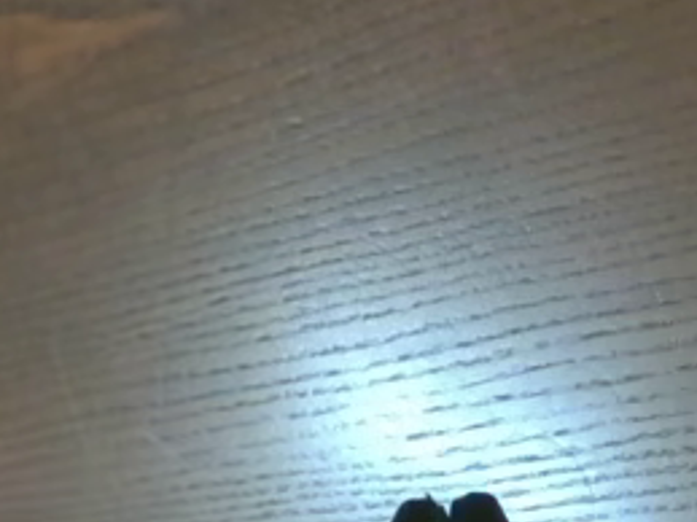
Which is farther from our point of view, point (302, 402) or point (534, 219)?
point (302, 402)

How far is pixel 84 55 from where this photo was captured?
7.87 inches

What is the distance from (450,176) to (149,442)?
0.358 feet

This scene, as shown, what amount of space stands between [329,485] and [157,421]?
0.047 metres

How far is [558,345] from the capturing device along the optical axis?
7.58 inches

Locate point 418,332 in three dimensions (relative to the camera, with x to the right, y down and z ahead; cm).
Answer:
(1.7, 1.6, 20.1)

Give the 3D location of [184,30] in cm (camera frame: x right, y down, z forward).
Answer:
(-3.5, -5.0, 19.1)

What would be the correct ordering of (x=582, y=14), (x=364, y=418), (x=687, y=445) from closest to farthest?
(x=582, y=14)
(x=687, y=445)
(x=364, y=418)

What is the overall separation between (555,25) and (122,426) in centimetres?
14.9

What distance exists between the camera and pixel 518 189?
18.3cm

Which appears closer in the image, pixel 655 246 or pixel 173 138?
pixel 655 246

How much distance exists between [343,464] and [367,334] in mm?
37

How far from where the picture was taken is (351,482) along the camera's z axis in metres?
0.221

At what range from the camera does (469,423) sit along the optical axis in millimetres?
206

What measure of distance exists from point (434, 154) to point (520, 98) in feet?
0.072

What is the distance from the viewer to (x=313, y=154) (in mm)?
193

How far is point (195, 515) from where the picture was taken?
0.239 m

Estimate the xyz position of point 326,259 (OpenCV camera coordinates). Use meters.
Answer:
(-0.004, 0.000, 0.201)

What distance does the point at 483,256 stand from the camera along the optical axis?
0.190 metres

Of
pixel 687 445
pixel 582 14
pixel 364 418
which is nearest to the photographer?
pixel 582 14

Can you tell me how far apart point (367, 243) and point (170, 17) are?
6.5cm

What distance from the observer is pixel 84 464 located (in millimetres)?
242
